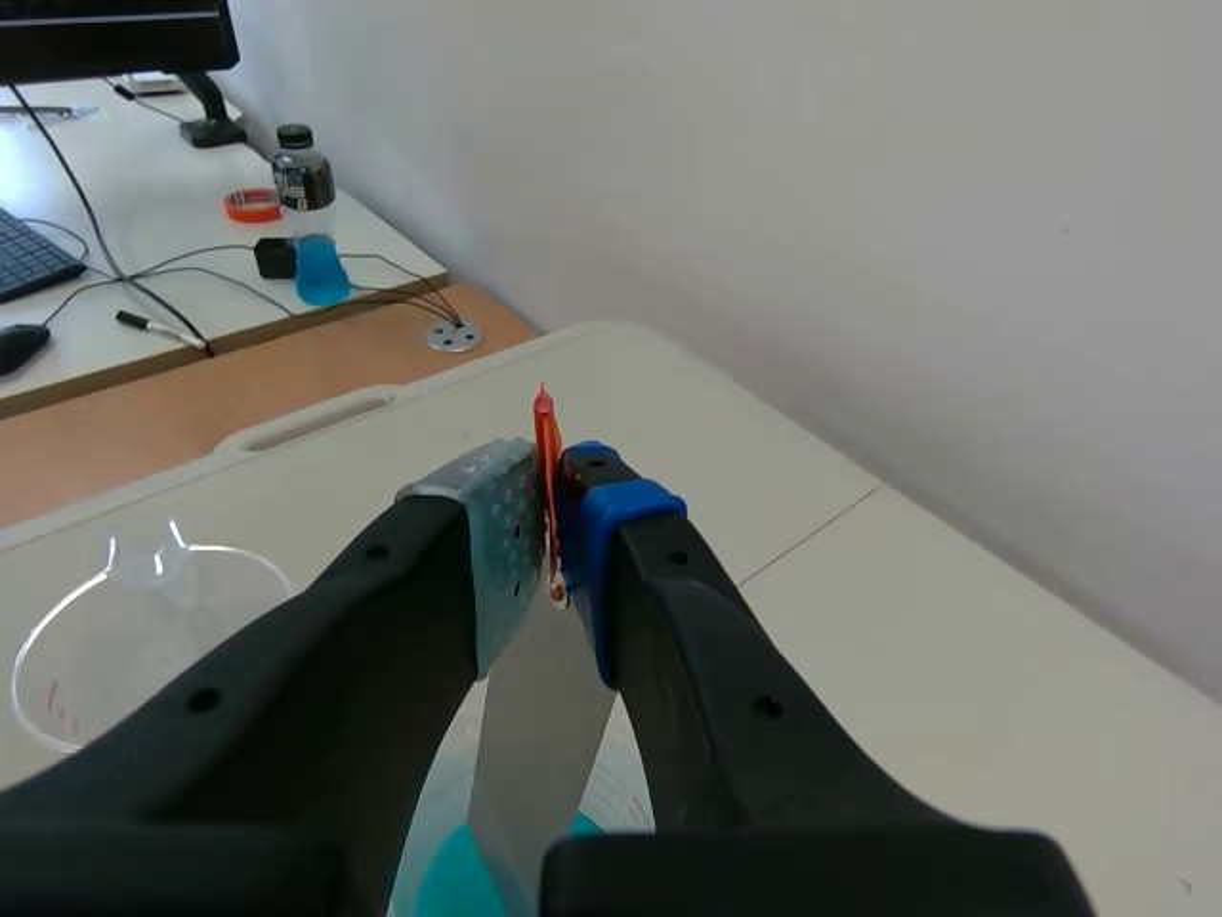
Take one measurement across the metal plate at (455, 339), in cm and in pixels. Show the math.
Physical size ≈ 7.1 cm
Edge pixels: (426, 337), (482, 337)
Apparent size = 482 - 426 = 56 px
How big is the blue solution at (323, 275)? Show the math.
Physical size ≈ 9.1 cm
Edge pixels: (323, 235), (323, 306)
Apparent size = 306 - 235 = 71 px
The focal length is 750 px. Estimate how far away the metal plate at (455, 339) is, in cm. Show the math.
Depth = focal length × physical size / apparent size = 750 × 7.1 / 56 = 95.1 cm
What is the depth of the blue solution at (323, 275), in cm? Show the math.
Depth = focal length × physical size / apparent size = 750 × 9.1 / 71 = 96.1 cm
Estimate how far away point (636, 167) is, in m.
0.747
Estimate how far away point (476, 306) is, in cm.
103.7
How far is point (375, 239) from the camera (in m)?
1.139
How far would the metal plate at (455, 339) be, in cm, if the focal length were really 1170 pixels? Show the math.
Depth = focal length × physical size / apparent size = 1170 × 7.1 / 56 = 148.3 cm
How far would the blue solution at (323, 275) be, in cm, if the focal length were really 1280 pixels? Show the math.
Depth = focal length × physical size / apparent size = 1280 × 9.1 / 71 = 164.1 cm
